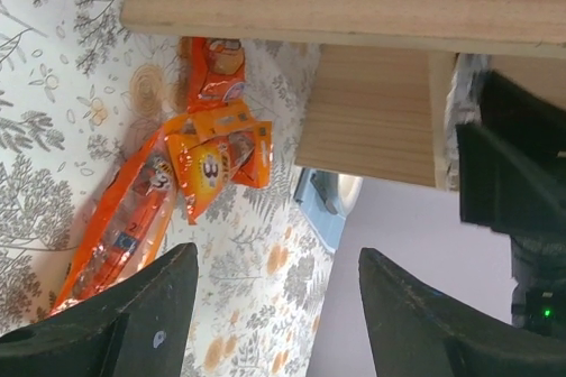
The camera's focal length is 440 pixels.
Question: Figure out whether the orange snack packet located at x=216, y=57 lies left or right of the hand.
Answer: Left.

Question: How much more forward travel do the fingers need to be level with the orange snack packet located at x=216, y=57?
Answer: About 244 millimeters.

